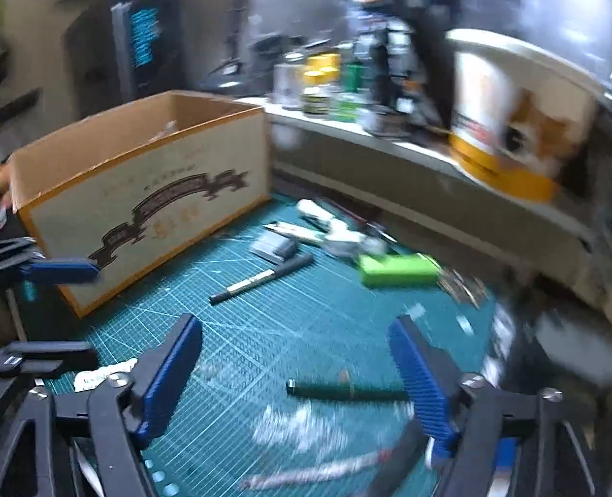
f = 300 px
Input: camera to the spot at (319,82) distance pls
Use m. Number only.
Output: 0.357
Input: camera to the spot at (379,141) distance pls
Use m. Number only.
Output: 0.335
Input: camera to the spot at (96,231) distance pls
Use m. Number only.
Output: 0.261
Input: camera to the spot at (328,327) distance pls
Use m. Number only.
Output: 0.304
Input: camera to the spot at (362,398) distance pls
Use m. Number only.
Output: 0.244
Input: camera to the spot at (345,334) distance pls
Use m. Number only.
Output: 0.299
